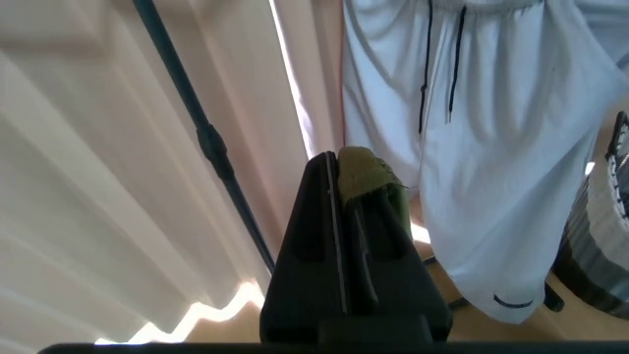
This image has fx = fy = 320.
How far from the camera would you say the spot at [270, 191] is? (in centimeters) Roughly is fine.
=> 85 centimeters or so.
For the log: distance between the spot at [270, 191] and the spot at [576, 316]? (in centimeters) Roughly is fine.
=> I'd say 96 centimeters.
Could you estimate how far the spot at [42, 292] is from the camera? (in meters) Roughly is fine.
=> It's roughly 0.82 meters from the lens.
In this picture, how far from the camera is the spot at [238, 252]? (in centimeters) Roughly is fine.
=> Approximately 97 centimeters.
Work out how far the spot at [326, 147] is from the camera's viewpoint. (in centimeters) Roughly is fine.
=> Approximately 72 centimeters.
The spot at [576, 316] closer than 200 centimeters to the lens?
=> yes
